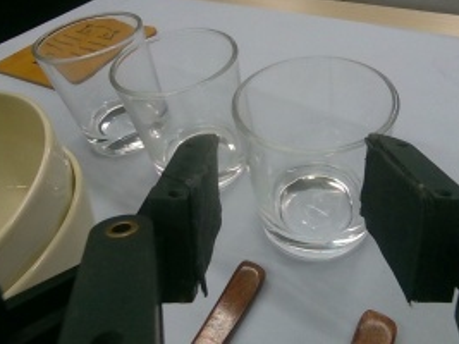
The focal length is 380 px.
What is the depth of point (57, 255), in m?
0.15
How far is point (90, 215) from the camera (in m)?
0.18
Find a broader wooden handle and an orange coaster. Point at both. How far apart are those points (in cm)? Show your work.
Broader wooden handle: pixel (231, 307), depth ≈ 17.9 cm
Orange coaster: pixel (18, 66), depth ≈ 41.6 cm
Difference in the image plane ≈ 30.2 cm
Depth difference = 41.6 - 17.9 = 23.7 cm
Total distance = sqrt(difference in the image plane^2 + depth difference^2) = sqrt(30.2^2 + 23.7^2) = 38.4 cm
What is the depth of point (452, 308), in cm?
17.4
